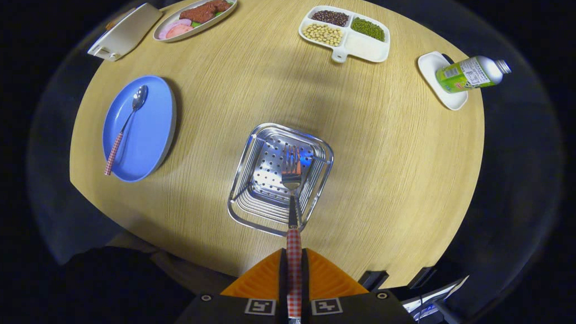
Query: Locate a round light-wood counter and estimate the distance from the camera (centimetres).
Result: 379,163, 25.1 centimeters
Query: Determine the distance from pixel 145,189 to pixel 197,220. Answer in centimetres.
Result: 12.8 centimeters
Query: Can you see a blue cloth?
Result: no
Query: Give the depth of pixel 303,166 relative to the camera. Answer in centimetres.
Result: 24.2 centimeters
